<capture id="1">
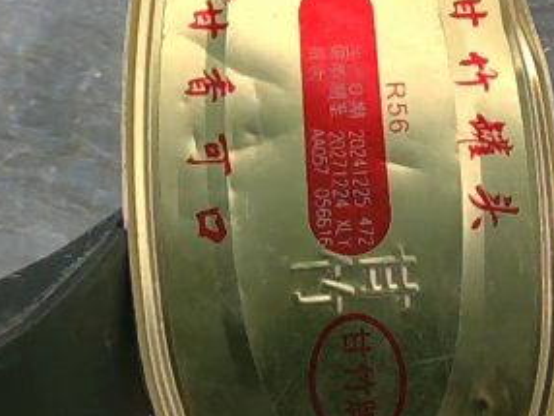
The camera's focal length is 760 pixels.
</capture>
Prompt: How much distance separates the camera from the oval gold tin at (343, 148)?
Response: 12.7 cm

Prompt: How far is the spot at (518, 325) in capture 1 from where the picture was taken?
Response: 11.5 cm

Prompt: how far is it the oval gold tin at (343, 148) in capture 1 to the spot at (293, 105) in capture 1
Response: 1.1 cm

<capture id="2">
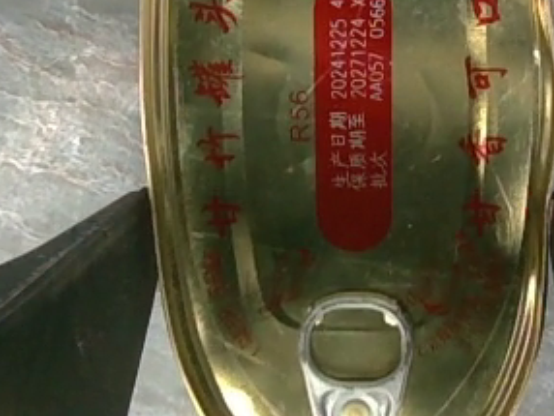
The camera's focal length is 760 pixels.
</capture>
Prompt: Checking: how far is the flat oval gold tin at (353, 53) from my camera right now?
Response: 12.9 cm

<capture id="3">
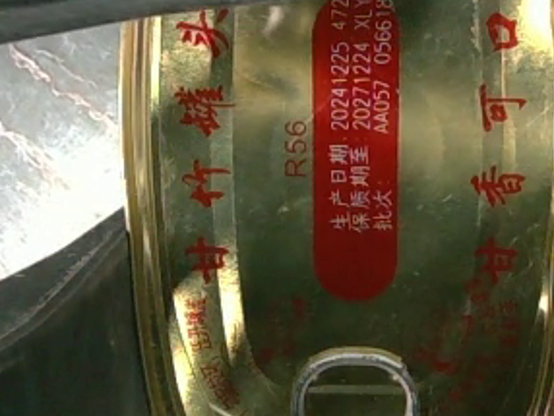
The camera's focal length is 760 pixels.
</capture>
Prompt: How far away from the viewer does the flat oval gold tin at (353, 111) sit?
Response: 11.7 cm

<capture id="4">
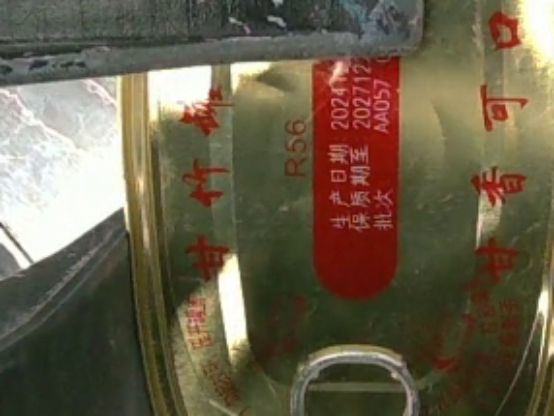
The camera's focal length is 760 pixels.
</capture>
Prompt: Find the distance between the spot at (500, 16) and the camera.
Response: 11.1 cm

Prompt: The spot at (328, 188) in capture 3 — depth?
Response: 11.9 cm

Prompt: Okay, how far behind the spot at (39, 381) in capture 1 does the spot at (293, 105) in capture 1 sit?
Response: 3.9 cm

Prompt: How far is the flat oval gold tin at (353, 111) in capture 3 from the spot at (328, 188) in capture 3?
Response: 1.3 cm

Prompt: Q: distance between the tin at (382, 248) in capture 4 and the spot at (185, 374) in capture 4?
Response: 3.7 cm

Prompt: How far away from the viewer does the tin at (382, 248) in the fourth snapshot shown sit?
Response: 11.9 cm

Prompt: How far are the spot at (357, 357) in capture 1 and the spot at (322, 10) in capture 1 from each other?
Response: 6.0 cm

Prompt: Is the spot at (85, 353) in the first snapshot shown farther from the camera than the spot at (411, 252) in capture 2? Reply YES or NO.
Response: NO

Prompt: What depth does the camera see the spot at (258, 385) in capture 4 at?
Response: 12.5 cm

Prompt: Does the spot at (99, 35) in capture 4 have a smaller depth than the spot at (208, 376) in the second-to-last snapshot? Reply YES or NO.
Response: YES

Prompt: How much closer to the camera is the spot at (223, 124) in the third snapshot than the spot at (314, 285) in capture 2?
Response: 2.2 cm

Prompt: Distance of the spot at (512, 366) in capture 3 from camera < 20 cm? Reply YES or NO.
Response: YES

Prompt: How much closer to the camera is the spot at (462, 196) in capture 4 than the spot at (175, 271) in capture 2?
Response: 2.7 cm

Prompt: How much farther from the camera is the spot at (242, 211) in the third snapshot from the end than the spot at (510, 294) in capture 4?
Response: 2.1 cm

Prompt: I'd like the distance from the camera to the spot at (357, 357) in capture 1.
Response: 11.9 cm

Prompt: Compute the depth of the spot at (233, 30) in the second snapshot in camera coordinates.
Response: 13.0 cm

